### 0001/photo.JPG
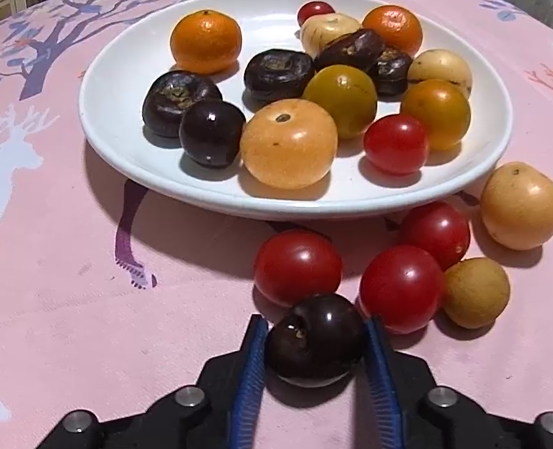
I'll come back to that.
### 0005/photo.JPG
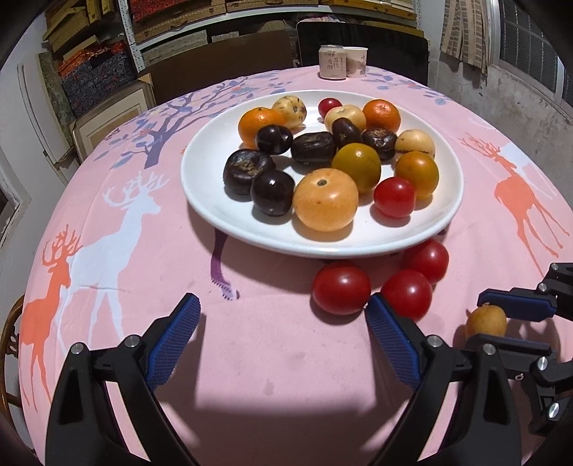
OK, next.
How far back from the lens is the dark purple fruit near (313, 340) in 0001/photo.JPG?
The range from the camera to the dark purple fruit near (313, 340) in 0001/photo.JPG is 105 millimetres.

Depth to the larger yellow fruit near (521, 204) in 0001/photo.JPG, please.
In camera coordinates, the larger yellow fruit near (521, 204) in 0001/photo.JPG has a depth of 134 millimetres.

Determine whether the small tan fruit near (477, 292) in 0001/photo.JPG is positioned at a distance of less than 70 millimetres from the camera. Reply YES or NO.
NO

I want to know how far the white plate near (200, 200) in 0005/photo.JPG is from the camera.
The distance between the lens and the white plate near (200, 200) in 0005/photo.JPG is 138 millimetres.

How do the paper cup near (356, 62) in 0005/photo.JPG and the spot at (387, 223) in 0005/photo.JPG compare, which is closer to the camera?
Comparing how far the paper cup near (356, 62) in 0005/photo.JPG and the spot at (387, 223) in 0005/photo.JPG are from the camera, the nearer is the spot at (387, 223) in 0005/photo.JPG.

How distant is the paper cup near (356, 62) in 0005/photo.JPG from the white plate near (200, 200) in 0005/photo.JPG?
The estimated distance from the paper cup near (356, 62) in 0005/photo.JPG to the white plate near (200, 200) in 0005/photo.JPG is 528 millimetres.

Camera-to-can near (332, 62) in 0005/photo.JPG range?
The photo places the can near (332, 62) in 0005/photo.JPG at a depth of 378 millimetres.

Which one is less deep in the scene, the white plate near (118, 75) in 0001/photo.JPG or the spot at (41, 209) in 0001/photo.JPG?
Of the white plate near (118, 75) in 0001/photo.JPG and the spot at (41, 209) in 0001/photo.JPG, the one in front from the camera's view is the spot at (41, 209) in 0001/photo.JPG.

